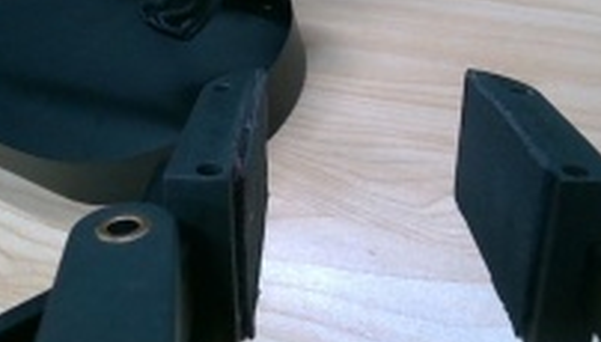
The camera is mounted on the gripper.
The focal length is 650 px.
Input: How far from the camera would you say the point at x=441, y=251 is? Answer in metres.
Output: 0.237 m
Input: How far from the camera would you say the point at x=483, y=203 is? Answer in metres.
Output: 0.094 m
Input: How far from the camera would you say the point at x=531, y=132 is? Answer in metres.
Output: 0.081 m
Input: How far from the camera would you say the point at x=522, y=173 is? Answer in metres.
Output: 0.080 m
